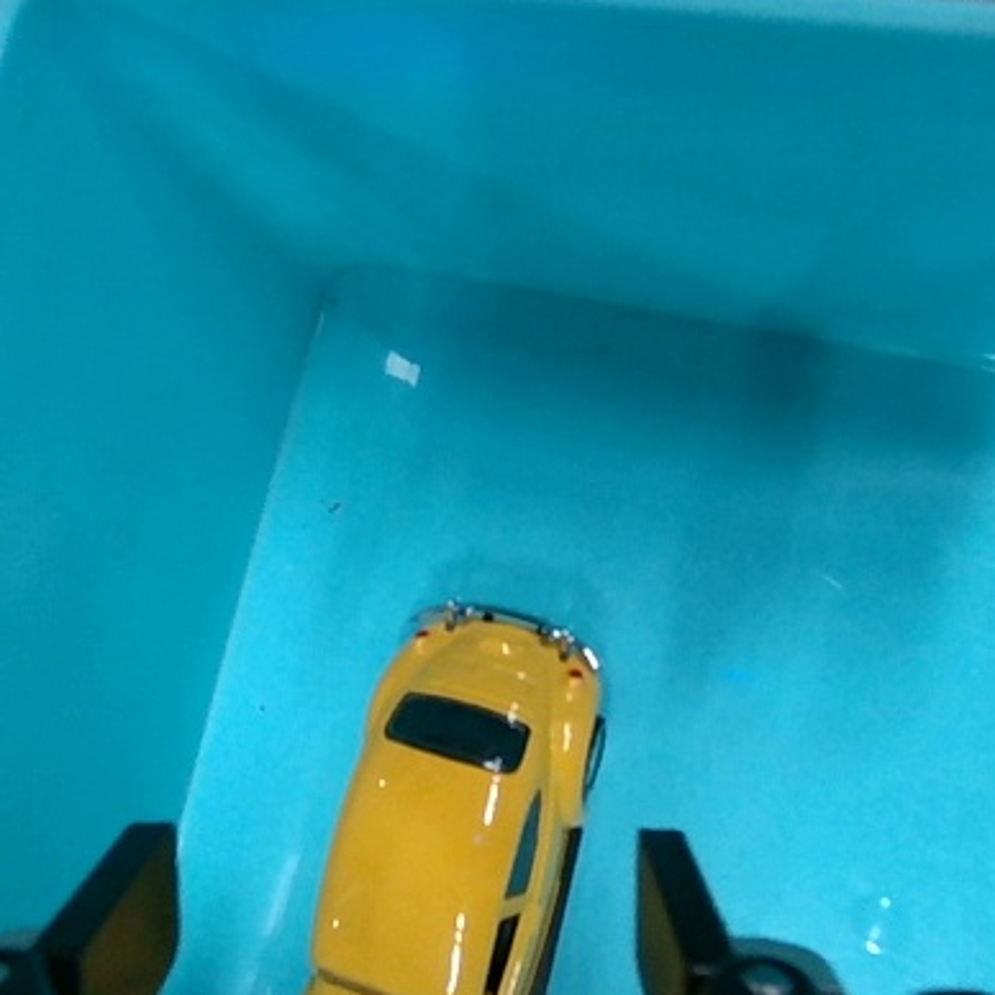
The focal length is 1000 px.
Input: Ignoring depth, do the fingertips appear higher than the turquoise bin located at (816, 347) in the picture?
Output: No.
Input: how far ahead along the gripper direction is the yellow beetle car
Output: 17mm.
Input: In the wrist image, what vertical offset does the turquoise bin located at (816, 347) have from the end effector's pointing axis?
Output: 87mm up.
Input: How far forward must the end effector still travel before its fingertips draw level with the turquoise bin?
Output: 47mm.
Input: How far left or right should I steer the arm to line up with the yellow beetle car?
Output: 7mm right.
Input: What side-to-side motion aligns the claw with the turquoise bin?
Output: 80mm right.
